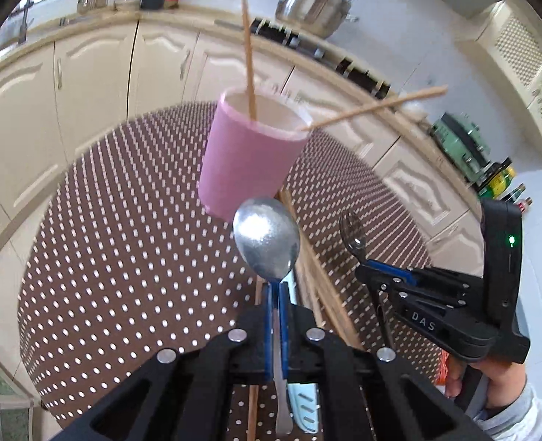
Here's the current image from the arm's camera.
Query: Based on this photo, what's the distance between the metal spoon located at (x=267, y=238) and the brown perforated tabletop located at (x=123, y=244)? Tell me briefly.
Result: Straight line: 12.9 cm.
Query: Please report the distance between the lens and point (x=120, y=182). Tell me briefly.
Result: Maybe 19.6 cm.
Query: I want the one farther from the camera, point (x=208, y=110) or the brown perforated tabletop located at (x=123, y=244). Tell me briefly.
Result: Point (x=208, y=110).
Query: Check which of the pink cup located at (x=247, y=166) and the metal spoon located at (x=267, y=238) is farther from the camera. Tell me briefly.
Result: The pink cup is farther.
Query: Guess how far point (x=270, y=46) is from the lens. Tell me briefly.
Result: About 56.9 cm from the camera.
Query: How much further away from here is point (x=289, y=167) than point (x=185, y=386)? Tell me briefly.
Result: 12.7 cm farther.
